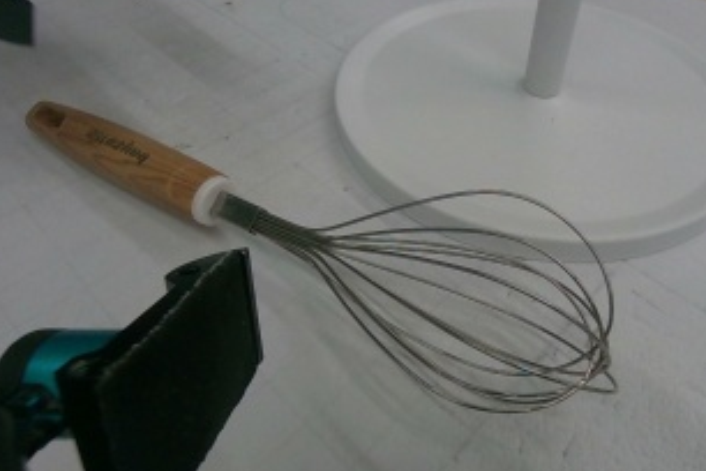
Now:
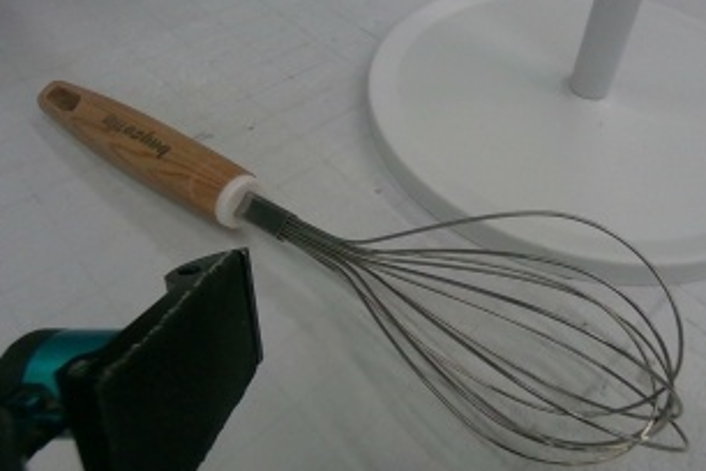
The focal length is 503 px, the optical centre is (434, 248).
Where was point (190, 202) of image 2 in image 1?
[168, 203]
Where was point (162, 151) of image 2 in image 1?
[142, 158]
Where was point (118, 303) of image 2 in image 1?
[104, 298]
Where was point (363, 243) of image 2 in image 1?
[327, 230]
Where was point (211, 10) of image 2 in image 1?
[188, 32]
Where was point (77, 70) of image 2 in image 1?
[62, 92]
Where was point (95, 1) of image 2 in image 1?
[78, 28]
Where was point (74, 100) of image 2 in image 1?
[60, 118]
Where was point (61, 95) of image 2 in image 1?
[47, 114]
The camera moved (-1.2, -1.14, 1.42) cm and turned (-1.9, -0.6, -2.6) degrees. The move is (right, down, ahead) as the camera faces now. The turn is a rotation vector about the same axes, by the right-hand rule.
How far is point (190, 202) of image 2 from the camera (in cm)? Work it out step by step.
Same point in image 1: (168, 203)
Lens distortion: small
Corrected for the turn = (168, 203) rotated by (1.9, 0.6, 2.6) degrees = (176, 175)
Parallax in y = 175 - 202 = -27 px
Pixels from centre = 175 - 248 = -73 px
Depth = (focal length · move down - pixels from centre · move ahead) / parallax = (503 · (-1.14) - (-73) · 1.42) / (-27) = (-573.42 - (-103.66)) / (-27) = -469.76 / (-27) = 17.4 cm
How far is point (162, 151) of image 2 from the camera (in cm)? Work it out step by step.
Same point in image 1: (142, 158)
Lens distortion: small
Corrected for the turn = (142, 158) rotated by (1.9, 0.6, 2.6) degrees = (152, 128)
Parallax in y = 128 - 151 = -23 px
Pixels from centre = 128 - 248 = -120 px
Depth = (focal length · move down - pixels from centre · move ahead) / parallax = (503 · (-1.14) - (-120) · 1.42) / (-23) = (-573.42 - (-170.4)) / (-23) = -403.02 / (-23) = 17.5 cm
